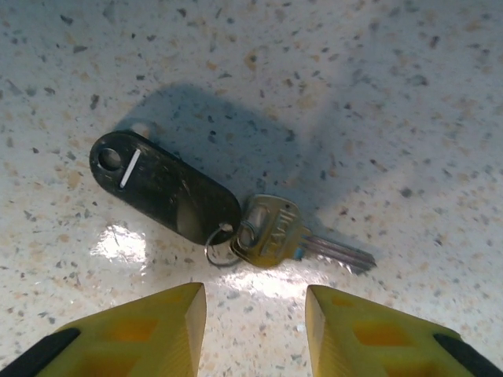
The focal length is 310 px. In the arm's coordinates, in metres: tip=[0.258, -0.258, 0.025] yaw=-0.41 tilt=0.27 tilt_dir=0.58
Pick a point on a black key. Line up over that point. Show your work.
Black key: pixel (149, 178)
Where the gripper would land: (249, 275)
Offset right in the image ≈ -0.030 m
Offset up in the image ≈ 0.037 m
Image right, in the arm's axes = (cos(yaw), sin(yaw)) = (cos(-0.41), sin(-0.41)) = (0.917, -0.399)
Image up, in the arm's axes = (-sin(yaw), cos(yaw)) = (0.399, 0.917)
Move = offset right * image right + offset up * image up = -0.030 * (0.917, -0.399) + 0.037 * (0.399, 0.917) = (-0.013, 0.046) m
New position = tip + move = (0.258, -0.258) + (-0.013, 0.046) = (0.245, -0.212) m
Length of the move = sqrt((-0.013)^2 + 0.046^2) = 0.048 m
Lined up to begin with (within 0.02 m)? 0.048 >= 0.02, so no
